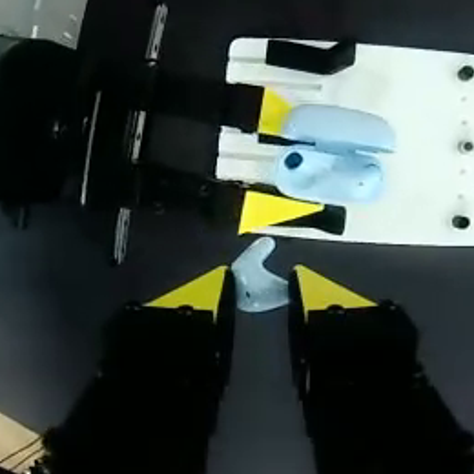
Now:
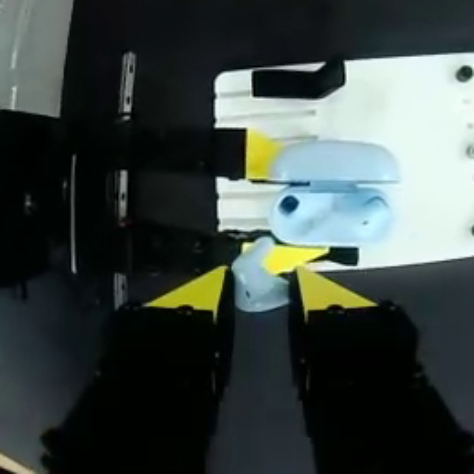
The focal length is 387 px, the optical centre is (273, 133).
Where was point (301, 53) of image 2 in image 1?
[316, 31]
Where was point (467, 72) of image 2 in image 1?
[469, 72]
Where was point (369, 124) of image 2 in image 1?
[371, 105]
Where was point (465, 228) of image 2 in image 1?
[446, 217]
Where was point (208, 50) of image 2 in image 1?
[226, 15]
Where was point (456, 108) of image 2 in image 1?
[454, 104]
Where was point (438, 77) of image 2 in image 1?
[441, 72]
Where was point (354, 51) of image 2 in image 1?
[366, 36]
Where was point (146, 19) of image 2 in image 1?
out of view
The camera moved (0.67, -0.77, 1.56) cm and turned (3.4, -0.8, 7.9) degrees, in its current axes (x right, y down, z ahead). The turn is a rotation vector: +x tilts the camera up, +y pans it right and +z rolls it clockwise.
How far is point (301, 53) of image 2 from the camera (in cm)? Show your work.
In image 1: (316, 31)
Lens distortion: small
Without the rotation = (316, 31) rotated by (-3.4, 0.8, -7.9) degrees = (308, 50)
Shift in x = 308 - 301 = 7 px, too small to triangulate
Depth: about 30.7 cm
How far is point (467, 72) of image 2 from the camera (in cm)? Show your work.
In image 1: (469, 72)
Lens distortion: too large to triangulate
Depth: about 26.7 cm
